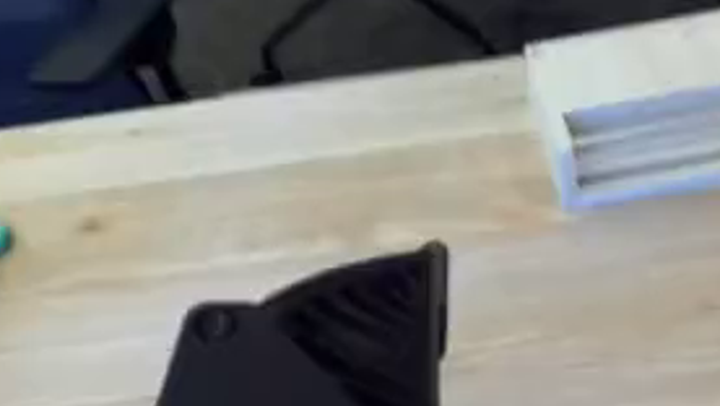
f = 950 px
[INFO] the spot at pixel (235, 81) vs the spot at pixel (458, 204) depth delta: 151.5 cm.
[INFO] the spot at pixel (552, 183) z-depth: 58.9 cm.
[INFO] camera range to the spot at pixel (463, 100): 66.2 cm.
[INFO] the spot at pixel (497, 115) camera range: 64.1 cm.
[INFO] the spot at pixel (648, 45) depth from viewpoint: 58.3 cm.
[INFO] the spot at pixel (217, 55) camera range: 218.1 cm.
